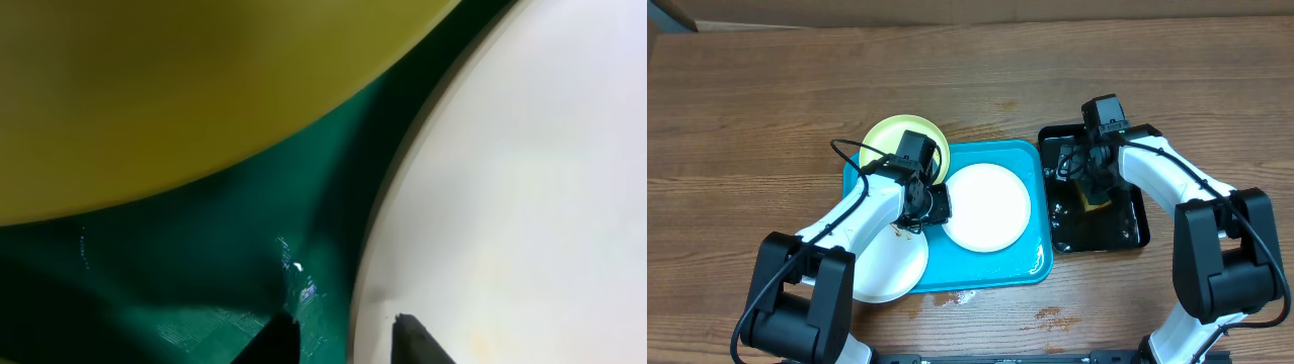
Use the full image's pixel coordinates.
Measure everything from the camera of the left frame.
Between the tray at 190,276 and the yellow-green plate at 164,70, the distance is 1.8 inches.
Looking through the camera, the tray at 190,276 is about 3.8 inches away.
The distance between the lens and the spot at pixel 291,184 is 3.6 inches.
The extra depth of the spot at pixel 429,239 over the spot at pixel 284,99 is 0.9 inches.
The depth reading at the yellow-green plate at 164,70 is 3.0 inches.
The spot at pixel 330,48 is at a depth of 3.0 inches.
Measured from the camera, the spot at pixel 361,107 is 3.4 inches away.
